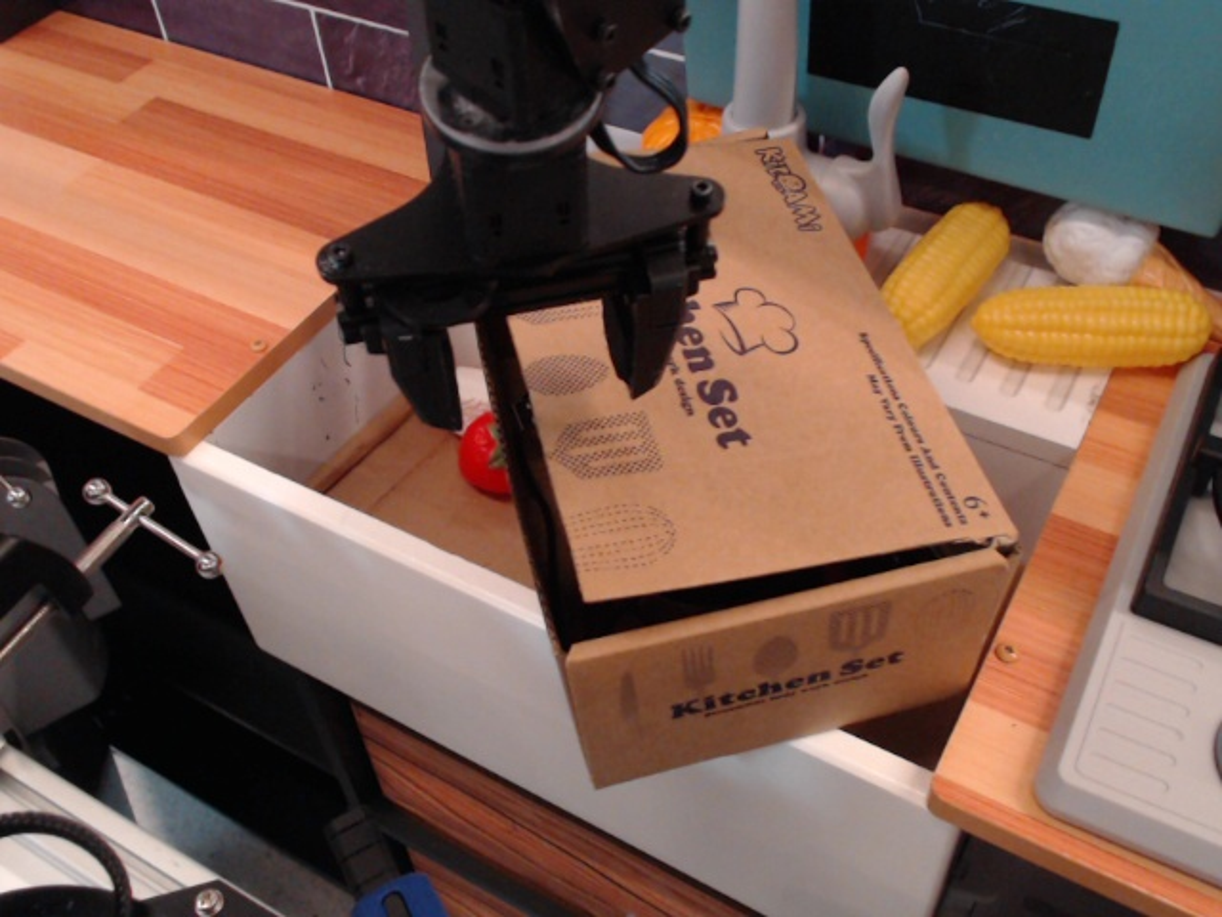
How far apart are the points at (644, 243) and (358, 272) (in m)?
0.07
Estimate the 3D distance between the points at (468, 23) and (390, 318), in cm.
8.7
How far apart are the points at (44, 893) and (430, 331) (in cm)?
16.0
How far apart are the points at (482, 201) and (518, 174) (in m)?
0.01
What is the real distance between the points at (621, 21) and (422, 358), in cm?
10.6
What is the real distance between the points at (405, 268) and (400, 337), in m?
0.02
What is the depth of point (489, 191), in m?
0.26
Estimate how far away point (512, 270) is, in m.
0.28
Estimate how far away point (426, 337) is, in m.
0.29
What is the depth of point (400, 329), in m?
0.29
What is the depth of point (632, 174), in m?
0.30
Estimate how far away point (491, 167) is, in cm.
25.6
